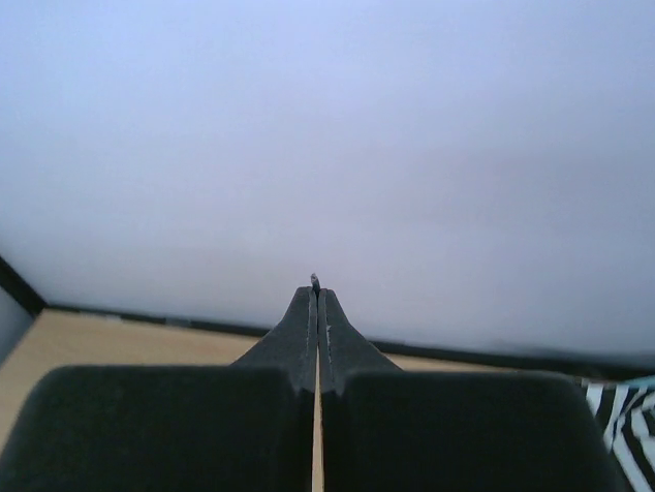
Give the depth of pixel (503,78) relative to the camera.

35.0 cm

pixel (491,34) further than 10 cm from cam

yes

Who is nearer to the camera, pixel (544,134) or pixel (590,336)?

pixel (544,134)

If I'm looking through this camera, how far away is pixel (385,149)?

42.6 cm

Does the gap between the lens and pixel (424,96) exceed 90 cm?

no

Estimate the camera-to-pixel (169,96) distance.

42.3 cm

